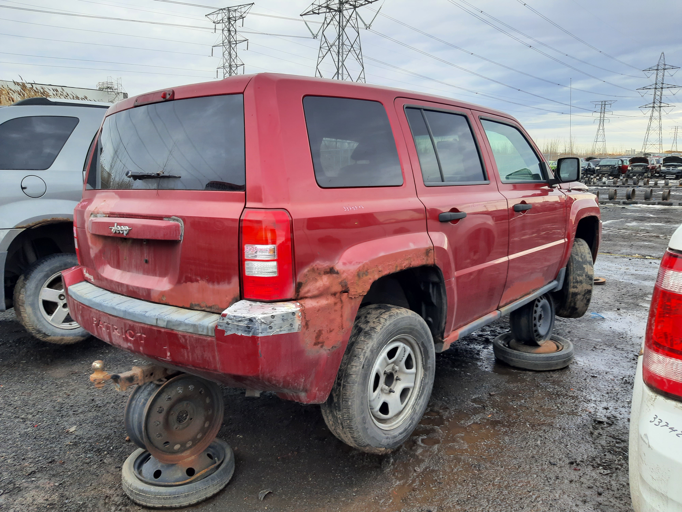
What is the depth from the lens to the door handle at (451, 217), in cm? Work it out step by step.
Opposite edges: (438, 218), (466, 213)
Actual size across the view ≈ 14.6 cm
Size in the image = √((466 - 438)² + (218 - 213)²) = 28 px
Focal length ≈ 510 px
Depth = focal length · actual size / size in the image = 510 · 14.6 / 28 = 265.9 cm
